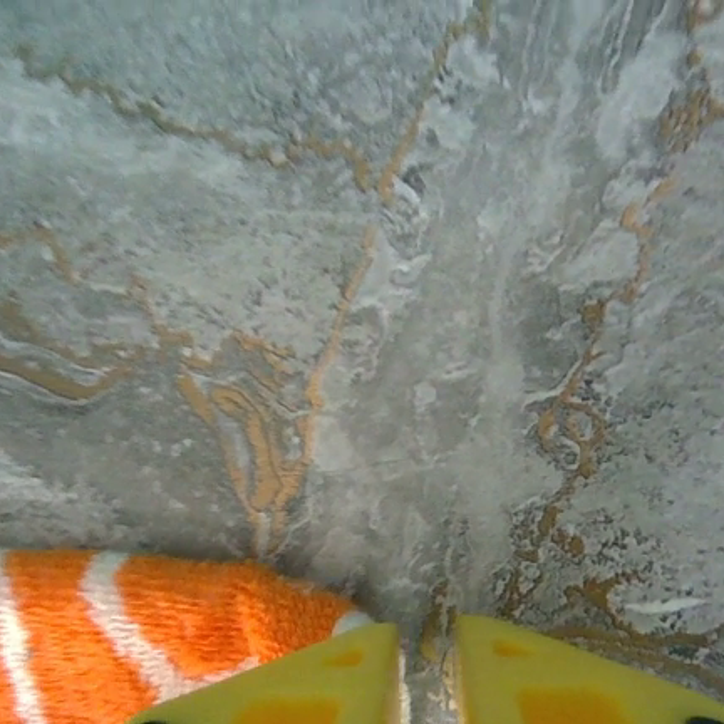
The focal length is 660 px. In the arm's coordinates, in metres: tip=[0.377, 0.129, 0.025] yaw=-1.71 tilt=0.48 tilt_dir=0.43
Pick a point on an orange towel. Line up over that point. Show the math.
Orange towel: pixel (22, 654)
Spot straight below the gripper: (444, 626)
Gap right in the image ≈ -0.073 m
Gap up in the image ≈ -0.007 m
Image right, in the arm's axes = (cos(yaw), sin(yaw)) = (cos(-1.71), sin(-1.71)) = (-0.139, -0.990)
Image up, in the arm's axes = (-sin(yaw), cos(yaw)) = (0.990, -0.139)
Move = gap right × image right + gap up × image up = -0.073 × (-0.139, -0.990) + (-0.007) × (0.990, -0.139) = (0.003, 0.073) m
New position = tip + move = (0.377, 0.129) + (0.003, 0.073) = (0.380, 0.202) m
Length of the move = √(0.003² + 0.073²) = 0.073 m
Lined up to begin with (within 0.02 m)? 0.073 ≥ 0.02, so no
